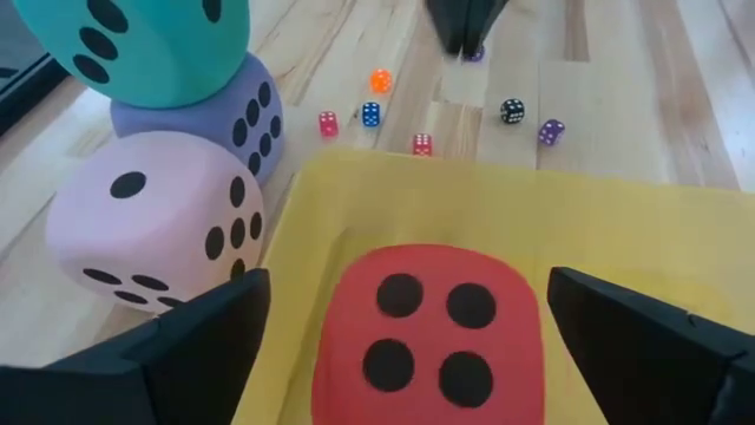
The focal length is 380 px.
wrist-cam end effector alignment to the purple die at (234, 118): Left: 3.9 in, then up: 1.3 in.
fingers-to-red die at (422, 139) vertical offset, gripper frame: Up: 0.4 in.
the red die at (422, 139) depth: 11.3 in.
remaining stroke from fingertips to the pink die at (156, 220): 2.6 in.
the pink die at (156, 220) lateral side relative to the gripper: Left.
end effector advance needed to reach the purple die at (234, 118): 5.5 in.
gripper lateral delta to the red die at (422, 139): Right: 0.9 in.
